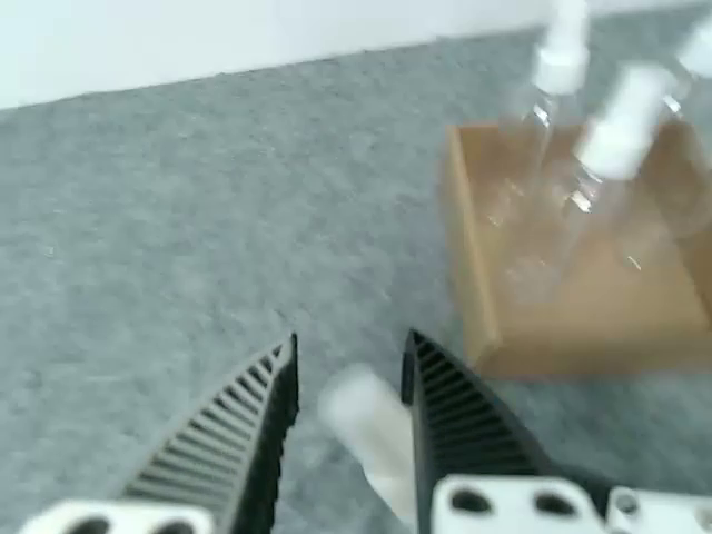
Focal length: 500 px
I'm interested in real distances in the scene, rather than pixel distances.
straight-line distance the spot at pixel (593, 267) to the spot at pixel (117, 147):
0.35 metres
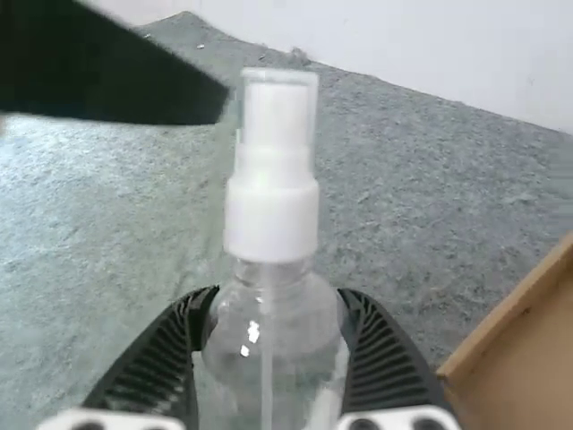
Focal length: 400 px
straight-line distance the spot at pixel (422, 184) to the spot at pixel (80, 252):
0.28 metres
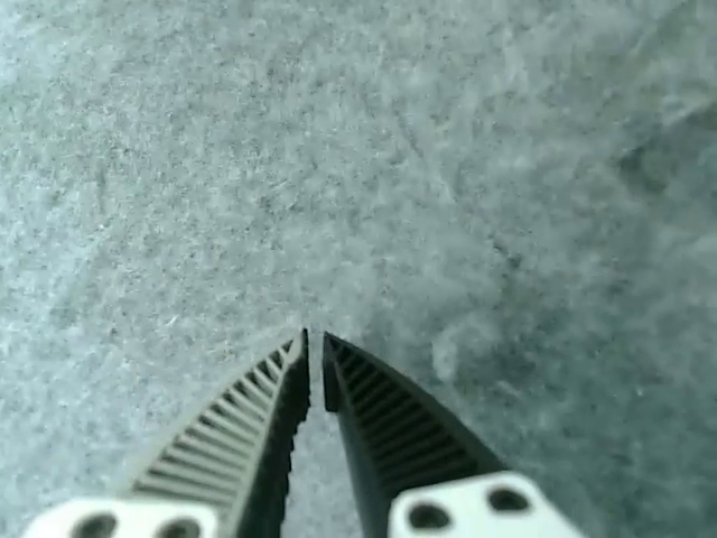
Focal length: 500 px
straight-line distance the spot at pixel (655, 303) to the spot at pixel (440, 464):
0.09 metres
